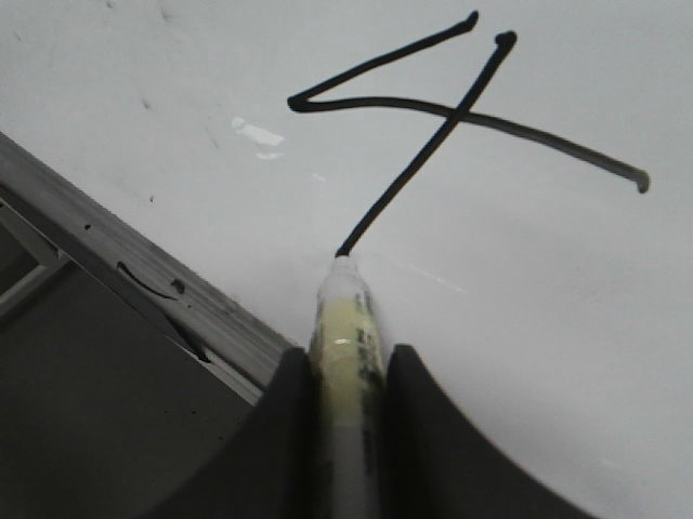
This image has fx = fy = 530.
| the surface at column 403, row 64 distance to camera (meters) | 0.162 |
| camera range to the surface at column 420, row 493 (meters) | 0.071 |
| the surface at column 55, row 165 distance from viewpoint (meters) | 0.233 |
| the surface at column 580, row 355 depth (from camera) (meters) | 0.147 |
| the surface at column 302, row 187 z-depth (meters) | 0.180 |
